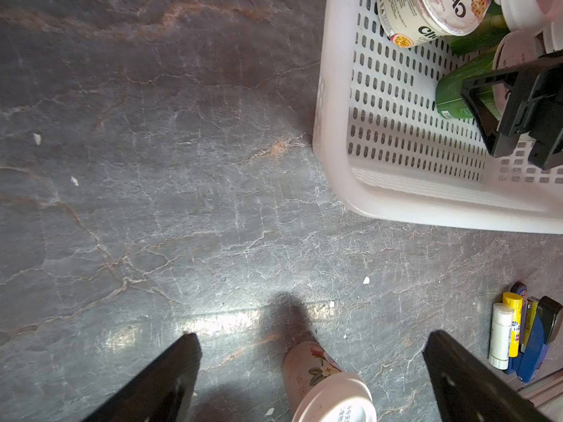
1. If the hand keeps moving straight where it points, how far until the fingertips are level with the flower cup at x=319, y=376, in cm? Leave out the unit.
5.5
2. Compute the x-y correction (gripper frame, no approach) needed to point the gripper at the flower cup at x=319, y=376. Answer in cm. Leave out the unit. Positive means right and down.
[0.5, 11.7]
